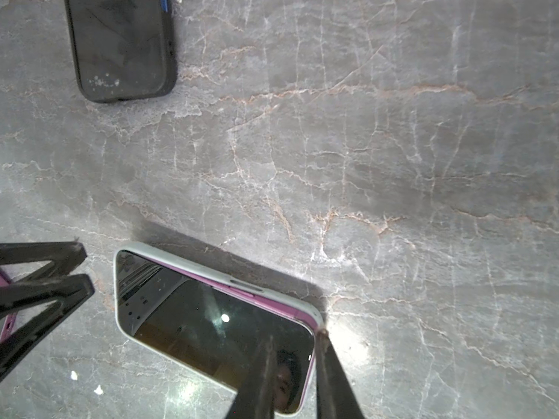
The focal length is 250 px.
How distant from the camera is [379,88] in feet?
0.42

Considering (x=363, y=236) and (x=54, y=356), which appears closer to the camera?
(x=363, y=236)

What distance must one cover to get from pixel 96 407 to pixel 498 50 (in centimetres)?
38.0

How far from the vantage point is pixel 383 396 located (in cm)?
15.3

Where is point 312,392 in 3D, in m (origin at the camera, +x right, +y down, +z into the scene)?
(0.023, 0.114, 0.169)

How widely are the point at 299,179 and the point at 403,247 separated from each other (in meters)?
0.07

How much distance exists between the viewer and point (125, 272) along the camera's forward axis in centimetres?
18.8

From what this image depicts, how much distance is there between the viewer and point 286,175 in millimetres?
151

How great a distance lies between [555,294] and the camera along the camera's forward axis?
117mm

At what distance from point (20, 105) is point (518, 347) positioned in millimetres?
370

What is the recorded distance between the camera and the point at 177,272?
175 mm

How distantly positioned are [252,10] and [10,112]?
219 millimetres

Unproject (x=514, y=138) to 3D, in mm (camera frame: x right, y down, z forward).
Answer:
(110, -31, 113)

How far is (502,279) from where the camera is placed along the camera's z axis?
123mm

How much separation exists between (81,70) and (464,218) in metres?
0.25

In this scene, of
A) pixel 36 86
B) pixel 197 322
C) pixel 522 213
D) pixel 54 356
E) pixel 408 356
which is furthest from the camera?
pixel 54 356

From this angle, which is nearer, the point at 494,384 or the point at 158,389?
the point at 494,384

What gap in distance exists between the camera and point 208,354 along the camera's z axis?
182 mm

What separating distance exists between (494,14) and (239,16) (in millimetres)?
127

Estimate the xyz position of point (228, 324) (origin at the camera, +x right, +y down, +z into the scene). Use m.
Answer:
(-0.033, 0.072, 0.174)

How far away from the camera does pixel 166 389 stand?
21.2 centimetres

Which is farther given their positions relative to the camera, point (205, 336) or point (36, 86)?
point (36, 86)

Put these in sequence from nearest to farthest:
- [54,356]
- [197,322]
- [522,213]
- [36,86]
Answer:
[522,213]
[197,322]
[36,86]
[54,356]
